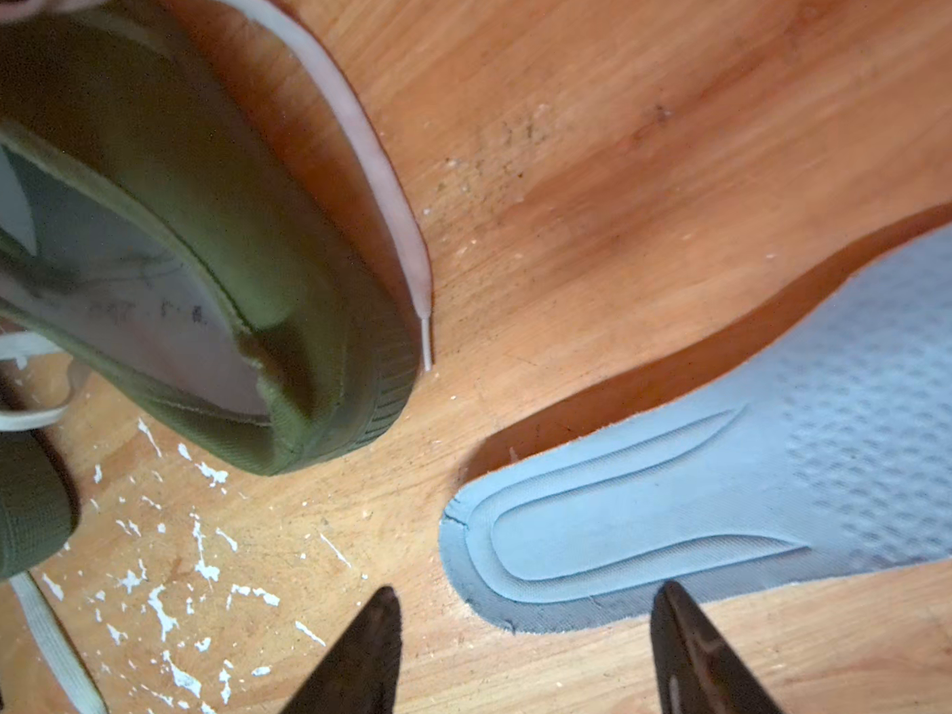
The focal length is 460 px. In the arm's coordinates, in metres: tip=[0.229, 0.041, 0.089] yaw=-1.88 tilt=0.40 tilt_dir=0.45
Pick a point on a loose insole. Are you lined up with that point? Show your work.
Loose insole: at (880, 411)
Where the gripper would land: (591, 467)
Gap right in the image: about 0.086 m
Gap up in the image: about 0.026 m
Image right, in the arm's axes = (cos(yaw), sin(yaw)) = (cos(-1.88), sin(-1.88)) = (-0.304, -0.953)
Image up, in the arm's axes = (-sin(yaw), cos(yaw)) = (0.953, -0.304)
Move = gap right * image right + gap up * image up = 0.086 * (-0.304, -0.953) + 0.026 * (0.953, -0.304) = (-0.001, -0.090) m
Target = tip + move = (0.229, 0.041) + (-0.001, -0.090) = (0.228, -0.049) m
Distance to move = sqrt((-0.001)^2 + (-0.090)^2) = 0.090 m
Lined up (within 0.02 m)? 0.090 >= 0.02, so no
